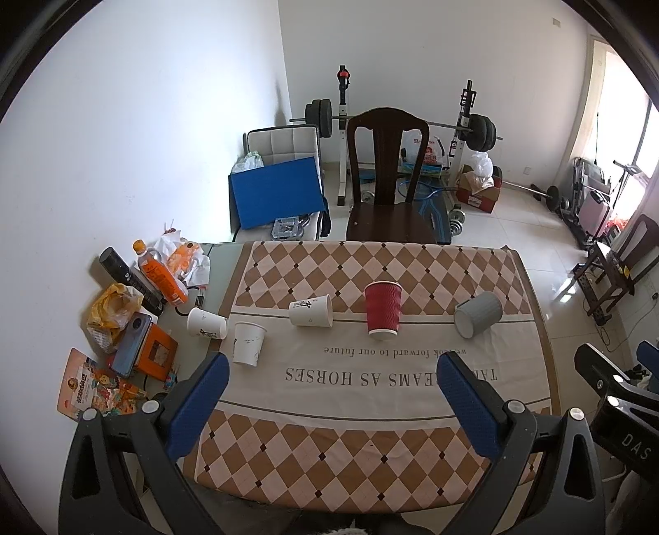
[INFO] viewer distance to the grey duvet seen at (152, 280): Not visible
[INFO] the dark wooden chair seen at (387, 185) camera range: 129 centimeters
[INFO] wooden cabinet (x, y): Wooden cabinet not found
[INFO] depth order the table seen at (511, 357) vs the point at (279, 170) - farther: The point at (279, 170)
[INFO] the red ribbed paper cup depth (from camera): 53 centimeters
